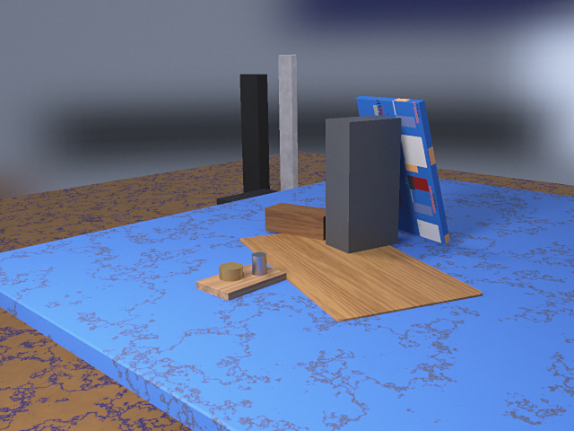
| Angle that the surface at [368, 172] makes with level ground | 90° |
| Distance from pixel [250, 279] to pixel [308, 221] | 240 millimetres |
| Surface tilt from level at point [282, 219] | 90° |
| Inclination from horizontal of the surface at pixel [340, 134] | 90° |
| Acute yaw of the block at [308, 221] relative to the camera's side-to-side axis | 35° |
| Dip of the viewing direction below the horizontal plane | 14° |
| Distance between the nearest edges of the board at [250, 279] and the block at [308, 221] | 172 millimetres |
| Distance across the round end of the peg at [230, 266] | 33 millimetres |
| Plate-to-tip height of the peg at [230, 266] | 16 millimetres |
